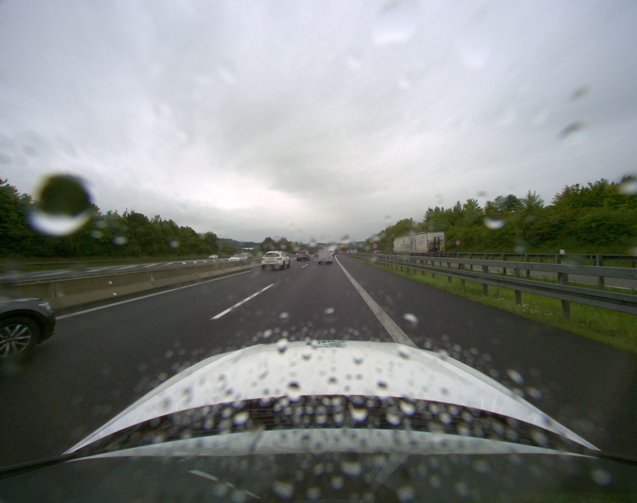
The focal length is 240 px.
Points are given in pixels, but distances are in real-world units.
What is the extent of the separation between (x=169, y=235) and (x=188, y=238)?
10.9 metres

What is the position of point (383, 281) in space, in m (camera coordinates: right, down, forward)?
(3.01, 1.52, 11.78)

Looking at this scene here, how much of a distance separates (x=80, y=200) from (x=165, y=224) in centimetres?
2511

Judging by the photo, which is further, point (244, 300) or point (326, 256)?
point (326, 256)

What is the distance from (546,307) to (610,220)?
69.5ft

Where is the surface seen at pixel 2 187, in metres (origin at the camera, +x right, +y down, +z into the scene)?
(-43.80, -8.43, 32.58)

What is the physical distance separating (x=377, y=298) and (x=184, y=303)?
233 inches

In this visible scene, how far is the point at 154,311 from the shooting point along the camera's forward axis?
6.22 meters

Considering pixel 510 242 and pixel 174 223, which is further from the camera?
pixel 174 223

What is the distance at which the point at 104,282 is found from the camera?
814cm

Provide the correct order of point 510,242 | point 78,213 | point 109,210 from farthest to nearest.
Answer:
point 109,210 → point 78,213 → point 510,242

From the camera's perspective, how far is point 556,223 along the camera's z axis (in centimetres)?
2262

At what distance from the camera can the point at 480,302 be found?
670 cm

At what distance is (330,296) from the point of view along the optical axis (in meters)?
7.92

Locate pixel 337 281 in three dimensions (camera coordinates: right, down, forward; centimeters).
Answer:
(73, 155, 1177)

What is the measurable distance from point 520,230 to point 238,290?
1228 inches

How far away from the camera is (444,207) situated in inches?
2223

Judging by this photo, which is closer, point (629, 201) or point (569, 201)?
point (629, 201)

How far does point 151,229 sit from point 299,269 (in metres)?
56.6

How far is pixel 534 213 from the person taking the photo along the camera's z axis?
90.3ft

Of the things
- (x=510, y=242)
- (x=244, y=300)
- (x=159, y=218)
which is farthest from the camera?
(x=159, y=218)

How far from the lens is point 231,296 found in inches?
323

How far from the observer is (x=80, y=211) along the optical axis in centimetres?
4191
